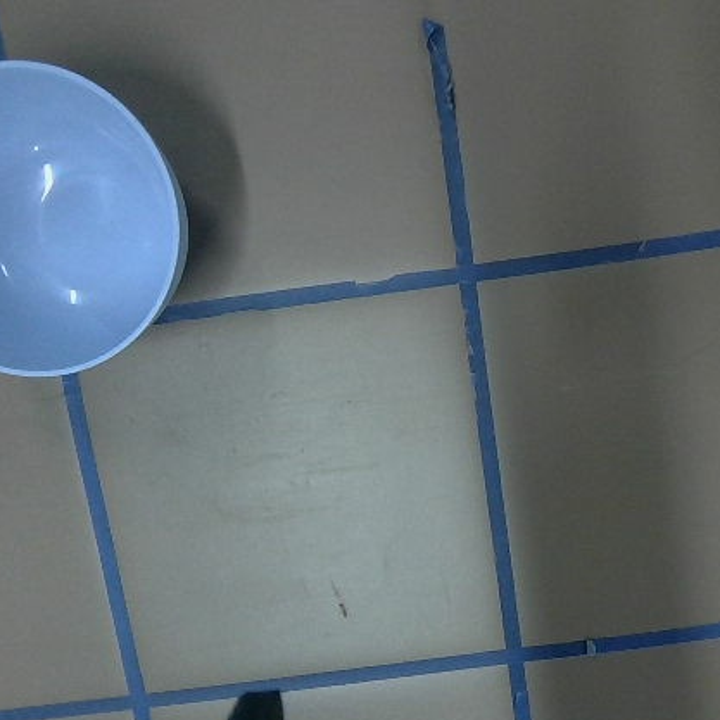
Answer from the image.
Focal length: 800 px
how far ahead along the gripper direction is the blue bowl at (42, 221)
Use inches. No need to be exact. roughly 12 inches
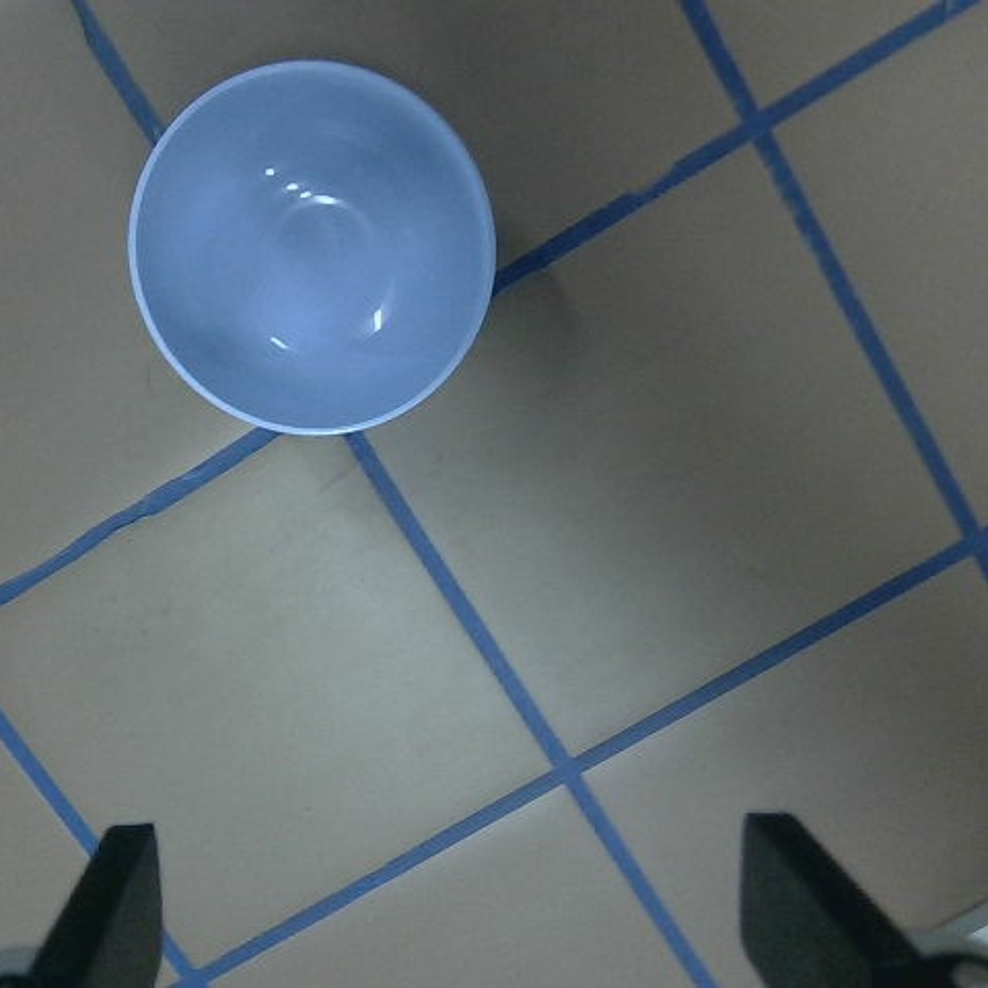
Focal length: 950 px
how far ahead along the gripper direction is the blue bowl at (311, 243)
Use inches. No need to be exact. roughly 12 inches
